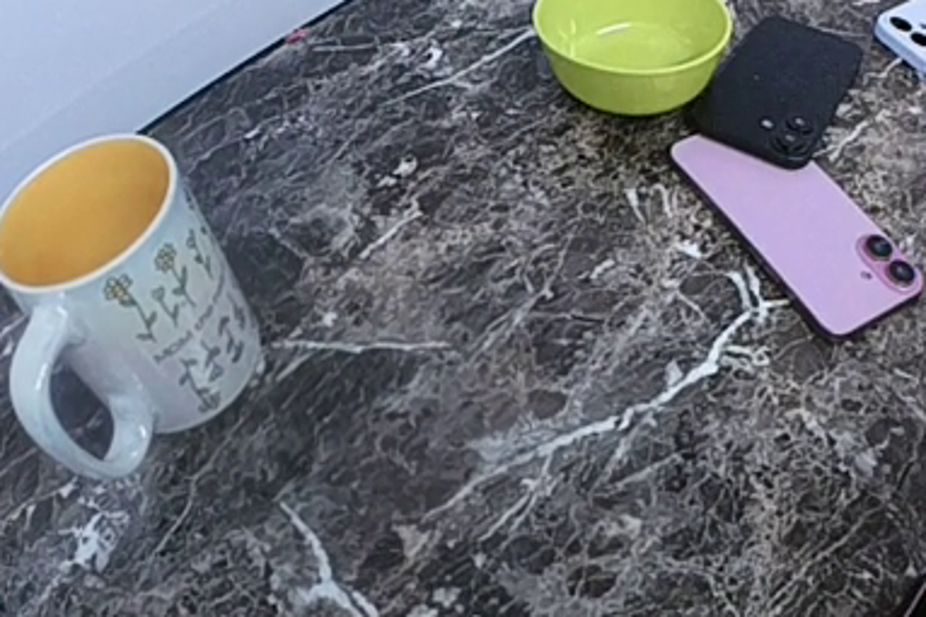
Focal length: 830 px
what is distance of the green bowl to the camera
Around 460 millimetres.
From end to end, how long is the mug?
I make the mug about 134 millimetres.
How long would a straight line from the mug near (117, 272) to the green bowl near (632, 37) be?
Close to 349 millimetres.
